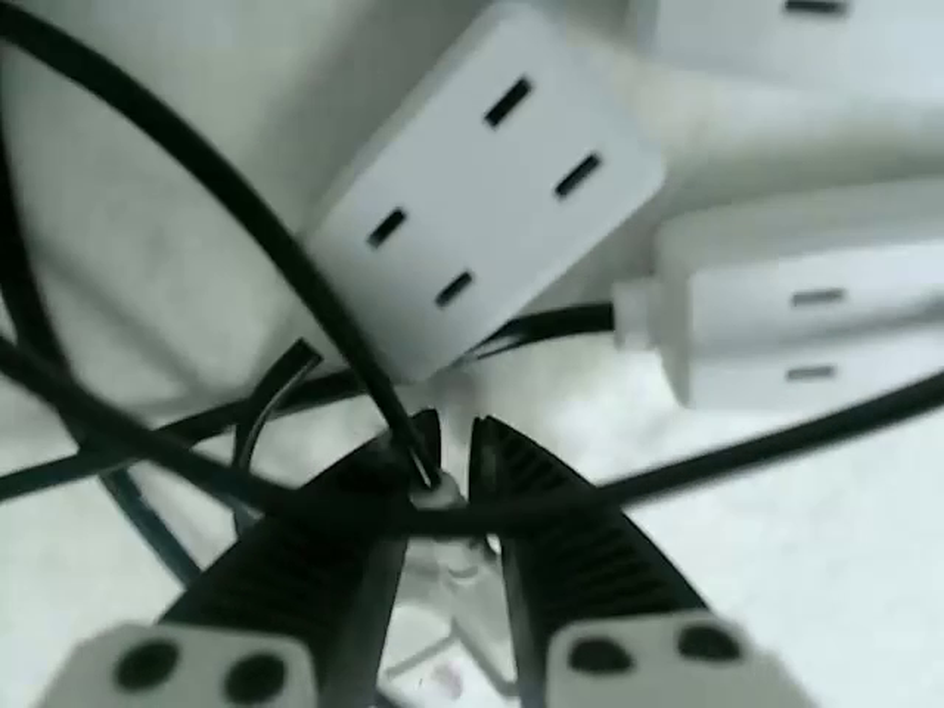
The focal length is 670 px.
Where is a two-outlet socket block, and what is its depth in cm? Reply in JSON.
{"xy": [480, 183], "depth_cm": 9.0}
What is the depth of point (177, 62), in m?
0.106
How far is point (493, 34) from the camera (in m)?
0.082
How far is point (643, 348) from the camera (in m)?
0.114
